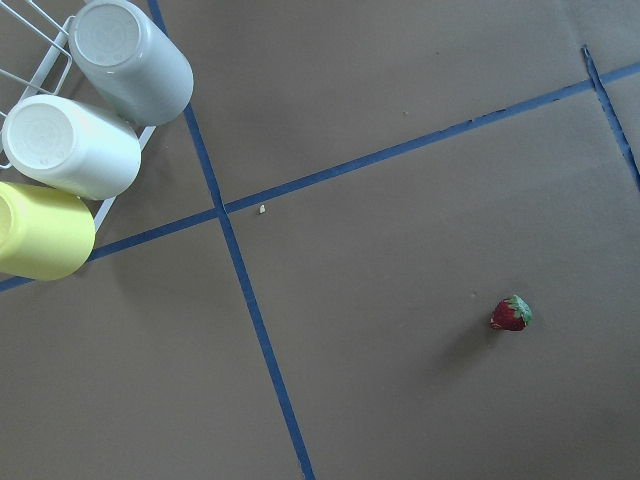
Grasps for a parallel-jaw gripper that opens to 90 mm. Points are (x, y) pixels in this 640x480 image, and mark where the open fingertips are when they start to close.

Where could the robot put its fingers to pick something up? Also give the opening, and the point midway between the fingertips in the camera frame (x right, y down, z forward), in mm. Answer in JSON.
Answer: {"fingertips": [[503, 340], [509, 284]], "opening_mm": 53, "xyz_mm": [175, 66, 437]}

